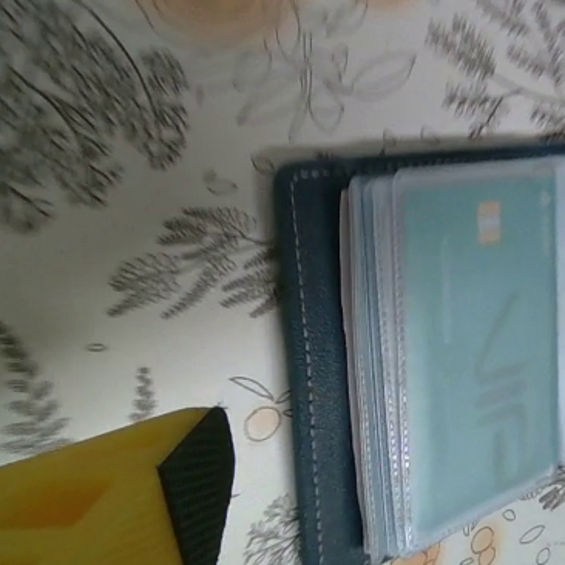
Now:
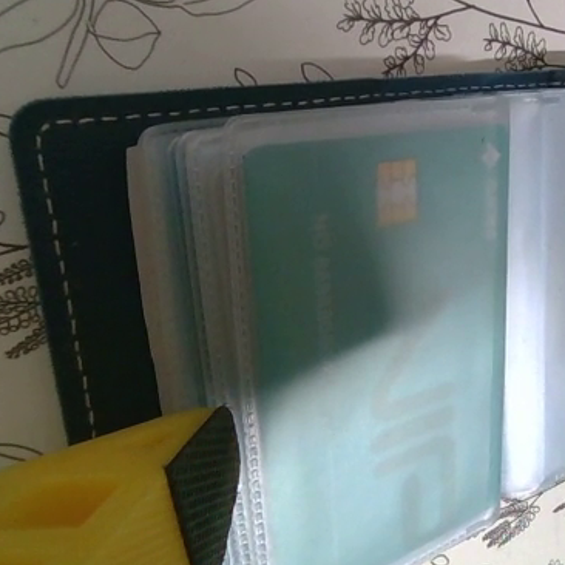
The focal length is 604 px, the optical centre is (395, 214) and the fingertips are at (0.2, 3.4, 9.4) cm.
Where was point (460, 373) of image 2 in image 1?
[528, 355]
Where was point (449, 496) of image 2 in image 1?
[523, 452]
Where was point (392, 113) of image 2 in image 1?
[486, 169]
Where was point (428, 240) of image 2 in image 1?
[507, 256]
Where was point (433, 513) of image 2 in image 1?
[513, 464]
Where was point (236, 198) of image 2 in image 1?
[399, 223]
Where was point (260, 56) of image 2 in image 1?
[397, 124]
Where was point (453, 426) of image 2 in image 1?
[524, 396]
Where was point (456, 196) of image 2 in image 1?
[524, 222]
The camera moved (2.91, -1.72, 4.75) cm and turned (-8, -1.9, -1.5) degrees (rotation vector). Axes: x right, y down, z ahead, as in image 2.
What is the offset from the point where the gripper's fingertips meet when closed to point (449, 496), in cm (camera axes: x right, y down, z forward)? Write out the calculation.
Same point in image 1: (523, 452)
Lens distortion: small
Without the rotation = (523, 452) rotated by (8, 1.9, 1.5) degrees = (533, 364)
Parallax in y = 364 - 496 = -132 px
Pixels from centre = 364 - 214 = 150 px
Depth = (focal length × move down - pixels from centre × move ahead) / parallax = (604 × (-1.72) - 150 × 4.75) / (-132) = (-1038.88 - 712.5) / (-132) = -1751.38 / (-132) = 13.3 cm
Right of the camera = (x - centre x) × depth / focal length = (449 - 395) × 13.3 / 604 = 1.2 cm
Down from the camera = (y - centre y) × depth / focal length = (496 - 214) × 13.3 / 604 = 6.2 cm
From the fingertips = (right, down, depth) - fingertips = (1.2, 6.2, 13.3) - (0.2, 3.4, 9.4) = (1.0, 2.8, 3.9) cm
Between the fingers? no
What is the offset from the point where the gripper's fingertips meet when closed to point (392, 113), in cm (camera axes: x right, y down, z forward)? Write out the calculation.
Same point in image 1: (486, 169)
Lens distortion: small
Without the rotation = (486, 169) rotated by (8, 1.9, 1.5) degrees = (511, 85)
Parallax in x = 511 - 392 = 119 px
Pixels from centre = 511 - 395 = 116 px
Depth = (focal length × move right - pixels from centre × move ahead) / parallax = (604 × 2.91 - 116 × 4.75) / 119 = (1757.64 - 551) / 119 = 1206.64 / 119 = 10.1 cm
Right of the camera = (x - centre x) × depth / focal length = (392 - 395) × 10.1 / 604 = -0.1 cm
Down from the camera = (y - centre y) × depth / focal length = (113 - 214) × 10.1 / 604 = -1.7 cm
From the fingertips = (right, down, depth) - fingertips = (-0.1, -1.7, 10.1) - (0.2, 3.4, 9.4) = (-0.3, -5.1, 0.7) cm
Between the fingers? no
